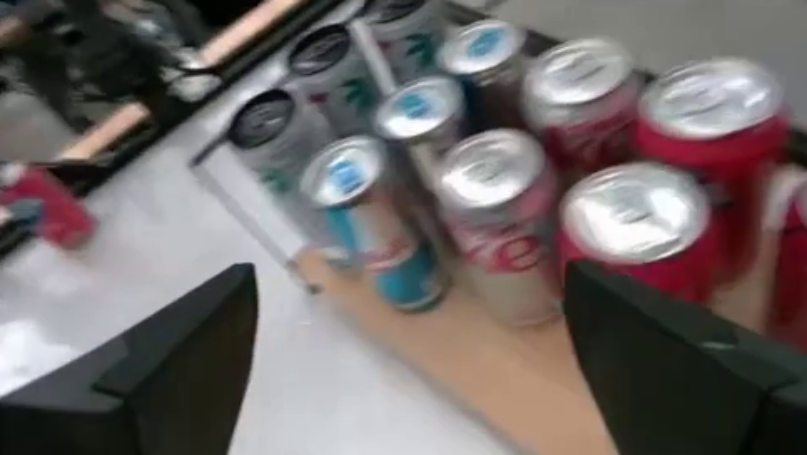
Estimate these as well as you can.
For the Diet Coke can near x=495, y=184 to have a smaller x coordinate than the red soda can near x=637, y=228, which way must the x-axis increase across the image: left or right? Right.
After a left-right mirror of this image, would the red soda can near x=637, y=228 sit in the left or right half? Left.
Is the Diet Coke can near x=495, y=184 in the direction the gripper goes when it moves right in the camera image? Yes.
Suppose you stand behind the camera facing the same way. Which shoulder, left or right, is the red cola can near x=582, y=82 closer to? Right.
